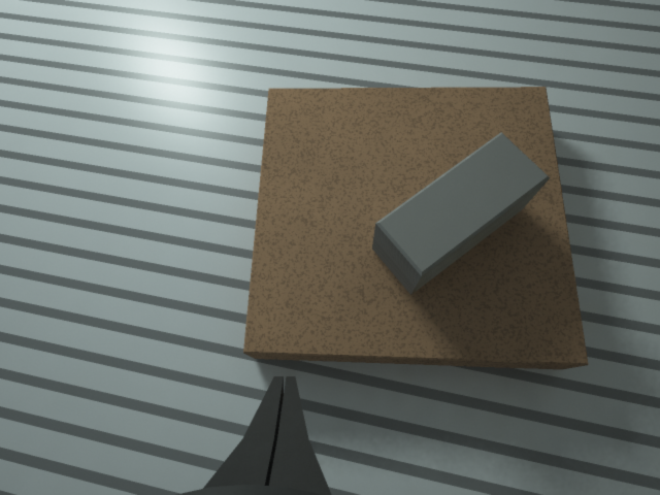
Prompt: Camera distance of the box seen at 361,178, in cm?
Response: 25.8 centimeters

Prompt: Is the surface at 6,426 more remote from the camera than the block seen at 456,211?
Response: yes

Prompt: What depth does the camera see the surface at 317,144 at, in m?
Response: 0.266 meters

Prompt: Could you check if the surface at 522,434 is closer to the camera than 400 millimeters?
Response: yes

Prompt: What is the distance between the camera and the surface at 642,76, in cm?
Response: 30.9 centimeters

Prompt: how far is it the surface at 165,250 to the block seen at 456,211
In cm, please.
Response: 17.9 centimeters

